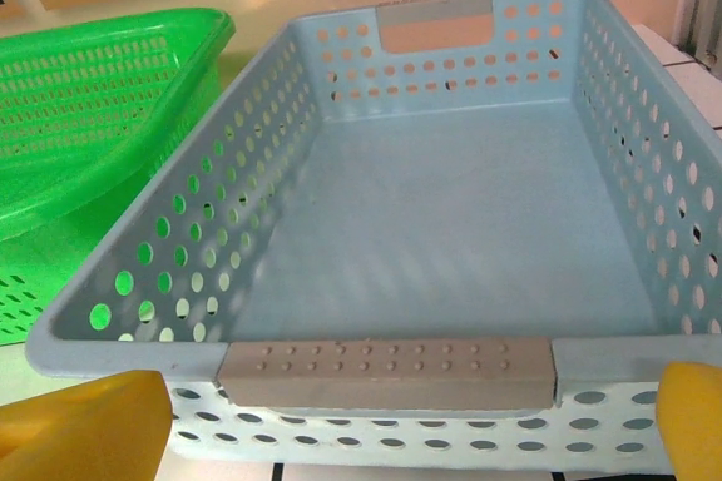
[request] is the green basket at x=99, y=98 farther than 28 cm from the gripper fingertips, measured straight-line? Reply YES or NO.
[reply] YES
[request] In the wrist camera image, does the green basket at x=99, y=98 need to be moved right or left to be at the pale blue basket at x=525, y=183?
[reply] right
[request] In screen terms, is the green basket at x=99, y=98 up or down from the pale blue basket at x=525, y=183?
[reply] up
